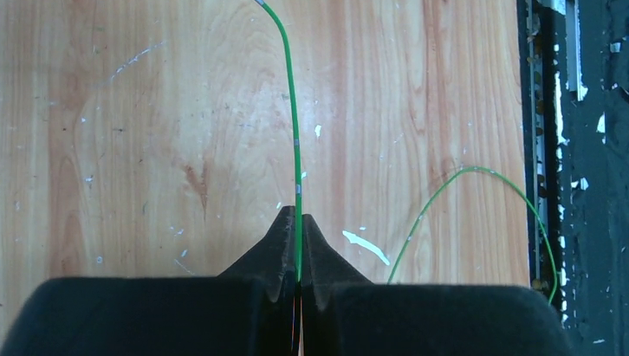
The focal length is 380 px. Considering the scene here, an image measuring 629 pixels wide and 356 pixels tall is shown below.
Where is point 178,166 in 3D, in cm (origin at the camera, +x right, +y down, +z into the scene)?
(-7.0, -0.6, 19.0)

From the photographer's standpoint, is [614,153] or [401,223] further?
[614,153]

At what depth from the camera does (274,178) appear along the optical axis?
203 millimetres

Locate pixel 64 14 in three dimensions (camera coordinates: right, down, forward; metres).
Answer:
(-0.124, -0.081, 0.178)

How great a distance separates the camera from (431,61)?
23.0 centimetres

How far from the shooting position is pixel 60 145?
0.176 metres

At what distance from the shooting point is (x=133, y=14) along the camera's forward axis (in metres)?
0.186

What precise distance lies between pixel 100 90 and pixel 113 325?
184 millimetres

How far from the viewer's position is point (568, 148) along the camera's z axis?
25.5 cm

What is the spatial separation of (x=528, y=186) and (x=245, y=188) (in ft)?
0.595

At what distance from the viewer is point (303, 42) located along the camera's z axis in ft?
0.686

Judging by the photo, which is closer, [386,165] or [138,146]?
[138,146]

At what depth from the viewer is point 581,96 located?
0.258m

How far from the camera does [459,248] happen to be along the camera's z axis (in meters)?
0.231

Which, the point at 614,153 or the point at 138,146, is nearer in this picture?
the point at 138,146

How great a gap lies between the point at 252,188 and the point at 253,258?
0.108 metres

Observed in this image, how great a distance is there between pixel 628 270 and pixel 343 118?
22.6cm

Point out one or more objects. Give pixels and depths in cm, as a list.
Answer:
- table [100, 134]: 18.1 cm
